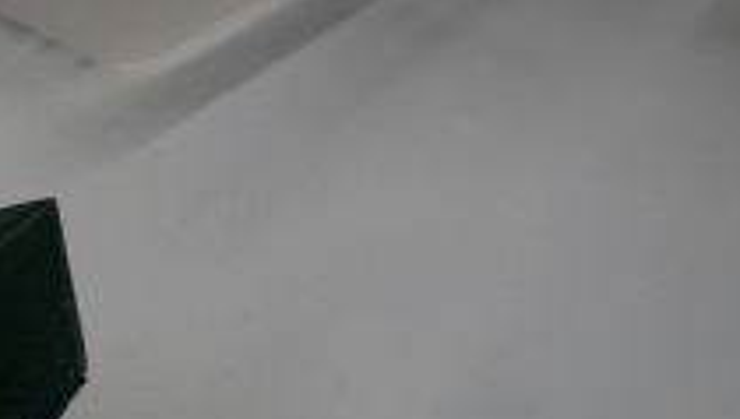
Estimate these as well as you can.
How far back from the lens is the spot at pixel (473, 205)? The camera is 9.9 inches from the spot at pixel (473, 205).
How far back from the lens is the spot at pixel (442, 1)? The camera is 14.1 inches from the spot at pixel (442, 1).
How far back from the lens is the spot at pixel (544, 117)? The camera is 11.4 inches from the spot at pixel (544, 117).
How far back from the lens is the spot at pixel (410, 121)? The camera is 11.3 inches from the spot at pixel (410, 121).
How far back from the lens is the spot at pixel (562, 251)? The camera is 9.2 inches from the spot at pixel (562, 251).
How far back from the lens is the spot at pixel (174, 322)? The camera is 8.4 inches from the spot at pixel (174, 322).
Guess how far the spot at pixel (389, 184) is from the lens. Maybe 10.2 inches.
